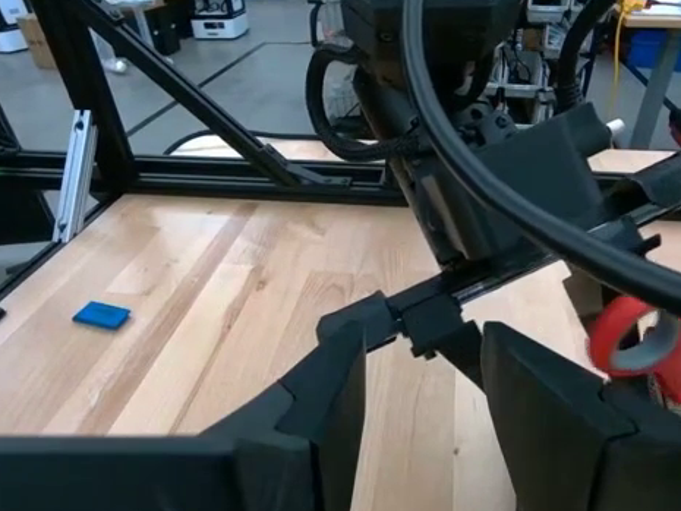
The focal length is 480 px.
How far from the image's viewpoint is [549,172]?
0.486ft

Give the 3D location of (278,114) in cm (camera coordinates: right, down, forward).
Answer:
(-39.0, -90.8, 309.6)

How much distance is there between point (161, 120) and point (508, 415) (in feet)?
11.416

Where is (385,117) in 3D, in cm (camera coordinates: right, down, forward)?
(2.1, -6.3, 21.6)

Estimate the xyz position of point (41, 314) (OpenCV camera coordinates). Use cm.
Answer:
(-26.5, 5.2, 43.9)

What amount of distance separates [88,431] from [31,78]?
4734mm

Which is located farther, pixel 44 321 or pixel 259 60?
pixel 259 60

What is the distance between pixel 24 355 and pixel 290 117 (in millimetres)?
2802

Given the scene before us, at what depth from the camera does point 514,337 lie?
0.091 metres

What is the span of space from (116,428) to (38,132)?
3.345 m

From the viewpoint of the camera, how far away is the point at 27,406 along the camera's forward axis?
14.00 inches

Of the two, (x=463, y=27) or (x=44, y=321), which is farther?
(x=44, y=321)

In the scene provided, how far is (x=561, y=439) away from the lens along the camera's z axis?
0.067 m

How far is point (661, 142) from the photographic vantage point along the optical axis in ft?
7.213

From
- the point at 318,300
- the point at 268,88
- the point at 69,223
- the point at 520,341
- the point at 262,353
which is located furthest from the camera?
the point at 268,88

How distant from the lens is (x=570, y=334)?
0.368m

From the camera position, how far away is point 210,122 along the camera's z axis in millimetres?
533

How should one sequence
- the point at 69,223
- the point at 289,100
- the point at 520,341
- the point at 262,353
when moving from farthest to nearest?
the point at 289,100, the point at 69,223, the point at 262,353, the point at 520,341

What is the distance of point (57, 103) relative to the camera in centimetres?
351.3

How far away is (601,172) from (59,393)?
23.09 inches

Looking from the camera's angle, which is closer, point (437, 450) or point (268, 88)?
point (437, 450)

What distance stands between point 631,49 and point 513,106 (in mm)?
1567

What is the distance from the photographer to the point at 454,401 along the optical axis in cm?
32.7
